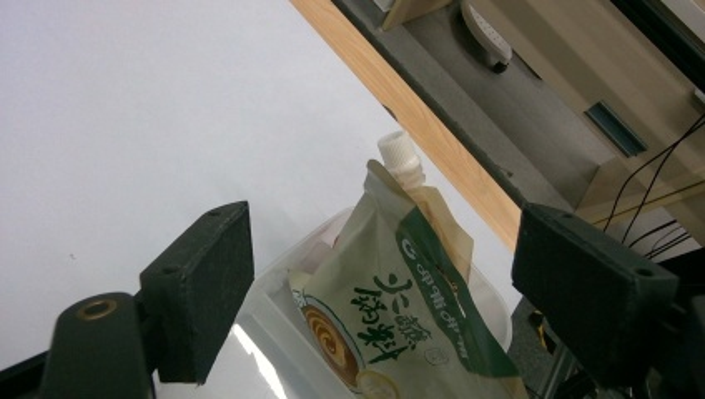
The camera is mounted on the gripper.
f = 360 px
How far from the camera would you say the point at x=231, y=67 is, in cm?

approx. 36.3 centimetres

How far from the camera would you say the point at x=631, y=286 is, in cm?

approx. 6.4 centimetres

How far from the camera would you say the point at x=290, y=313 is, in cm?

approx. 28.2 centimetres

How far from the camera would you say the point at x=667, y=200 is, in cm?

approx. 116.9 centimetres

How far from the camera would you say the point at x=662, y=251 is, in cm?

approx. 136.5 centimetres

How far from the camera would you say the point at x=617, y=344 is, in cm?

approx. 6.8 centimetres

